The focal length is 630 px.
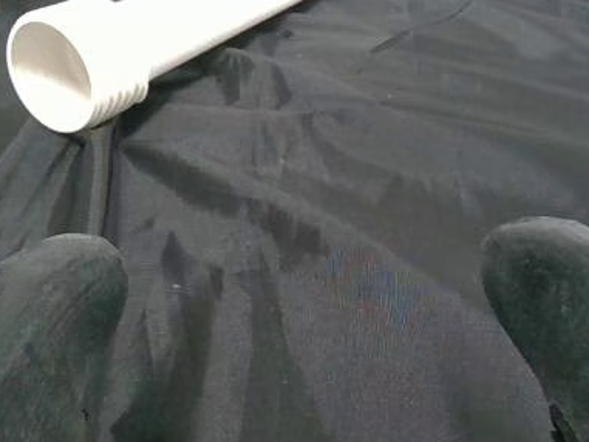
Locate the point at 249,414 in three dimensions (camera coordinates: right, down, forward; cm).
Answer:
(-1.2, 5.1, 16.4)

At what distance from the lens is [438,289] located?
206 mm

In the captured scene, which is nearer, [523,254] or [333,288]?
[523,254]

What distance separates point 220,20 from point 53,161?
124 millimetres

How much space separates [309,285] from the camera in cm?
20.3

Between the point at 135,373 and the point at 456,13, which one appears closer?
the point at 135,373

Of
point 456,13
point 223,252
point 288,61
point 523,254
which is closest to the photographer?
point 523,254

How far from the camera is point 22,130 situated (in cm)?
26.4

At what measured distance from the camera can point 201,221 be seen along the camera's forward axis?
0.740 feet

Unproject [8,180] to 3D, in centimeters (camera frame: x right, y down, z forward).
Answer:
(-11.3, -1.6, 23.8)

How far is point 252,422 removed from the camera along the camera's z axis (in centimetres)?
16.3

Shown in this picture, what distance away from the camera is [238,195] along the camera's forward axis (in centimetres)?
23.8

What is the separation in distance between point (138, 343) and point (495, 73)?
0.26m

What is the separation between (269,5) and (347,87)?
0.288 ft

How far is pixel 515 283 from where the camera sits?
0.09m

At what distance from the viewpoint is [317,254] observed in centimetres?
21.5

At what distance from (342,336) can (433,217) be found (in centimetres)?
7.2

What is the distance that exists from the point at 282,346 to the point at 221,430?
32 mm

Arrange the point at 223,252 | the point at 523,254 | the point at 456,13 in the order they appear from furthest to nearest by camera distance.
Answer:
1. the point at 456,13
2. the point at 223,252
3. the point at 523,254

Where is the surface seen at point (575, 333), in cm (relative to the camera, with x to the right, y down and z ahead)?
(3.5, 1.4, 8.0)

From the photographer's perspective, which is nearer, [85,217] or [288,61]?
[85,217]

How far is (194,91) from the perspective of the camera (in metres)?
0.30

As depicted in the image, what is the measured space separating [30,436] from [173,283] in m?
0.13
